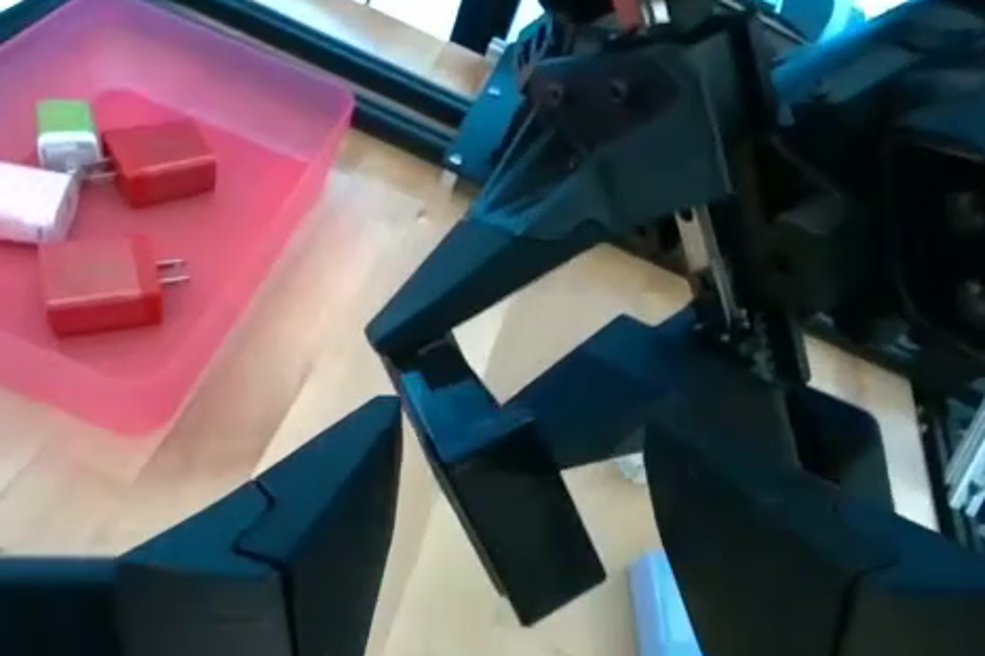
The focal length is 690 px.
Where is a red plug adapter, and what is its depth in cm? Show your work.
Pixel: (102, 281)
Endpoints: (108, 238), (119, 328)
Apparent span = sqrt((119 - 108)^2 + (328 - 238)^2) = 91 px
True span: about 4.9 cm
Distance from the camera = focal length * true span / apparent span = 690 * 4.9 / 91 = 37.2 cm
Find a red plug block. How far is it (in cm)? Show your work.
Pixel: (163, 161)
Endpoints: (114, 171), (209, 150)
Apparent span = sqrt((209 - 114)^2 + (171 - 150)^2) = 97 px
True span: about 5.7 cm
Distance from the camera = focal length * true span / apparent span = 690 * 5.7 / 97 = 40.5 cm
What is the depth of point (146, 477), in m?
0.328
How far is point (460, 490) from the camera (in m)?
0.127
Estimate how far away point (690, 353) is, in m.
0.169
